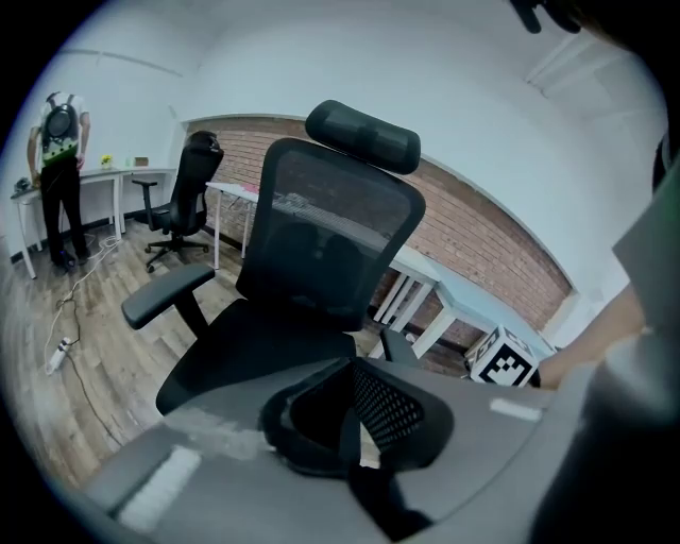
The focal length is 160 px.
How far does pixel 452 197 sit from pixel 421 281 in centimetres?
81.7

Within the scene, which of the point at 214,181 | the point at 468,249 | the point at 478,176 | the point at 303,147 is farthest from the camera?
the point at 214,181

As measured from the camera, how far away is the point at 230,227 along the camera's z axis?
1544 mm

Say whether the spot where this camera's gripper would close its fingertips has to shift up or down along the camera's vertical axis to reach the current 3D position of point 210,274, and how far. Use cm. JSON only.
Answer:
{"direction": "up", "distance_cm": 6.5}

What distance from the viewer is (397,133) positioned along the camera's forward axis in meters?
0.357

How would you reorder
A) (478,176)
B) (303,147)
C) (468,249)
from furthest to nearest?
(468,249) > (478,176) > (303,147)

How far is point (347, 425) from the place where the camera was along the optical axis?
12.18 inches

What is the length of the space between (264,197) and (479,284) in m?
1.677

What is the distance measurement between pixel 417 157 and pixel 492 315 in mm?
775

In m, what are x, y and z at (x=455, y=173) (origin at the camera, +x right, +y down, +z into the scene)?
(0.768, -0.750, 0.882)

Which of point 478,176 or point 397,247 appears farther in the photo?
point 478,176

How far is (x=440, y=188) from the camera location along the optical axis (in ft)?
3.338

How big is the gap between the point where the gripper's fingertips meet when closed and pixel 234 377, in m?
0.392

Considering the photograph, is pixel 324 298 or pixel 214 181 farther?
pixel 214 181

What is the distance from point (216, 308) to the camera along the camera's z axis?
910mm

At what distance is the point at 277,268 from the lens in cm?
47.2

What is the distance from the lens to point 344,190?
16.80 inches

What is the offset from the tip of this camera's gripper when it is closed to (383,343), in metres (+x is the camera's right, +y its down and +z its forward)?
(0.084, 0.109, 0.274)

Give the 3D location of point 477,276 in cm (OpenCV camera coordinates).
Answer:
(116.0, -2.4, 118.9)

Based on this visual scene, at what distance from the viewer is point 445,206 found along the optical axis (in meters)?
1.059

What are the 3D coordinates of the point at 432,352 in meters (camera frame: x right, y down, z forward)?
(0.834, 0.705, 1.364)

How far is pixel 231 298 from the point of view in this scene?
3.422ft

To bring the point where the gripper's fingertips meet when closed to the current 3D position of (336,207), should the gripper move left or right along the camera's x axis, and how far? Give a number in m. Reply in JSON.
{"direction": "left", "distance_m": 0.038}

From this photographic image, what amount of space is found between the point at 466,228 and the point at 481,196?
295 mm

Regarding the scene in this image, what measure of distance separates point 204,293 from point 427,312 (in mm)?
1895

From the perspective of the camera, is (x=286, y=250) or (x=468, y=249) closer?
(x=286, y=250)

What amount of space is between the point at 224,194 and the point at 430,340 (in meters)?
2.250
